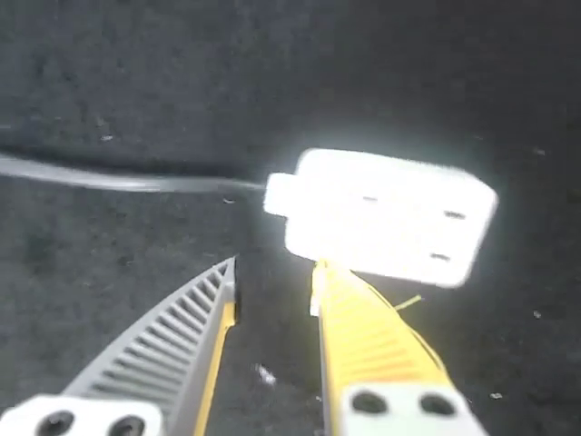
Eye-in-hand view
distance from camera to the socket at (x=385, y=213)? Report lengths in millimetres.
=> 120 millimetres.
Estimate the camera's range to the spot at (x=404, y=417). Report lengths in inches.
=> 2.8 inches.
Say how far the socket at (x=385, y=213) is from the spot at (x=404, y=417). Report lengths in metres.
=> 0.061 metres.
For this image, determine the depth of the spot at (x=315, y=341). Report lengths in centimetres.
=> 14.6 centimetres.
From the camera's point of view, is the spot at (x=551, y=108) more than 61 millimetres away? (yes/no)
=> Yes.
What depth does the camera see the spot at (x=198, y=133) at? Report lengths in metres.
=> 0.115 metres.
